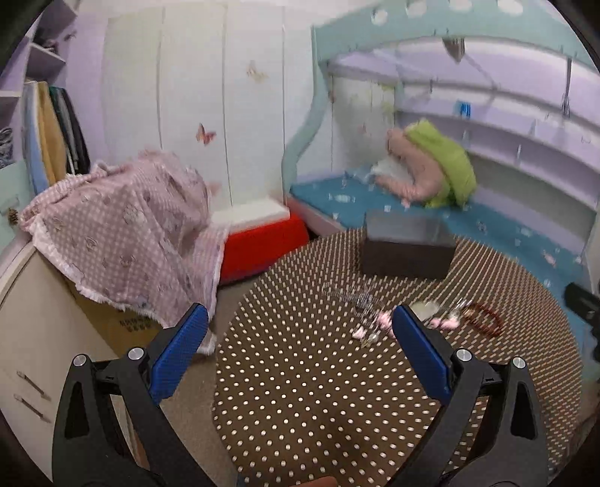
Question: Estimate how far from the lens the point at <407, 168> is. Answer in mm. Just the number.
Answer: 1358

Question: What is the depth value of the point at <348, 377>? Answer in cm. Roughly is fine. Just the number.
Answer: 20

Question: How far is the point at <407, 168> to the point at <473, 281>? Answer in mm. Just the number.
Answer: 1262

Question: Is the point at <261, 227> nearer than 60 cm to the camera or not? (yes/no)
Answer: no

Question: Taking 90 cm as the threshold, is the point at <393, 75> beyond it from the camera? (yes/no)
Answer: yes

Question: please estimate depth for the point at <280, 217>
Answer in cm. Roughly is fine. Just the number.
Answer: 134

